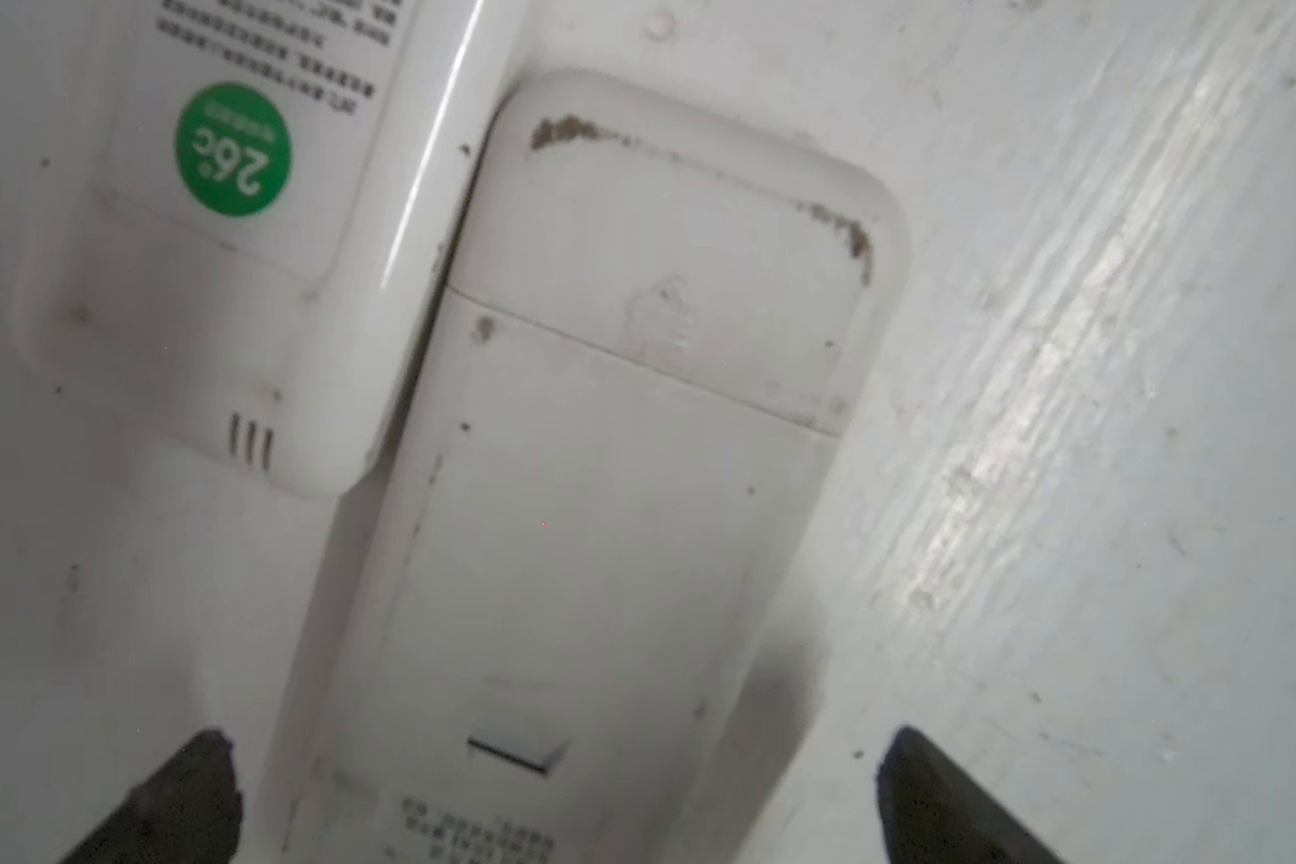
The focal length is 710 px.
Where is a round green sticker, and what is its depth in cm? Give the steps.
Location: (230, 125)
Opposite edges: (175, 149), (290, 149)
Size in the image = 290 − 175 = 115 px
True size ≈ 1.5 cm
Depth = focal length × true size ÷ size in the image = 710 × 1.5 ÷ 115 = 9.3 cm
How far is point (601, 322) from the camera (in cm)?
9.0
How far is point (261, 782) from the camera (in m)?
0.122
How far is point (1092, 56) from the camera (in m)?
0.091
